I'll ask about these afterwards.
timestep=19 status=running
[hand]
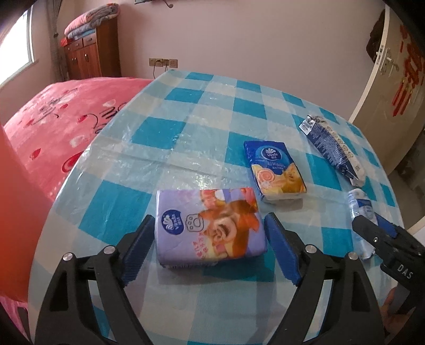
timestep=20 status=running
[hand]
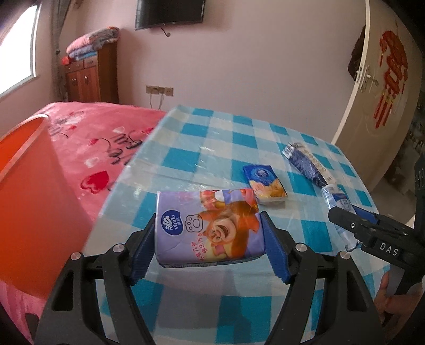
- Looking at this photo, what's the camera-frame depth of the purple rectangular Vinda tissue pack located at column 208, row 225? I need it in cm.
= 9.9
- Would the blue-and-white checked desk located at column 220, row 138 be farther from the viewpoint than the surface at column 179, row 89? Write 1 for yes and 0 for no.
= 0
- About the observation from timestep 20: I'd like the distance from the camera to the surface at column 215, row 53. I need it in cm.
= 114.1
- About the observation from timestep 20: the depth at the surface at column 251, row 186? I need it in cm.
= 23.4
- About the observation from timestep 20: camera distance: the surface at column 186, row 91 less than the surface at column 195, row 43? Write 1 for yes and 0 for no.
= 0
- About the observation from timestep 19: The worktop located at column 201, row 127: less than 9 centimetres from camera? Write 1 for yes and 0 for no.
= 0
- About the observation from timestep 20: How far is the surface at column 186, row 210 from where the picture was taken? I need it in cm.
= 10.2
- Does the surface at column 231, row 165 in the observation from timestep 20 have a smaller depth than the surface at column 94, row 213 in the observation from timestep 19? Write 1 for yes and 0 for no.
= 0
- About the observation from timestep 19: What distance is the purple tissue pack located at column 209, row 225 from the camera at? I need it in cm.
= 10.0
